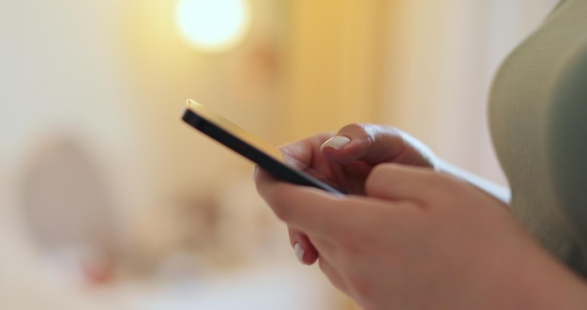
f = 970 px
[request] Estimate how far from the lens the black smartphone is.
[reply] Looks like 68.2 cm.
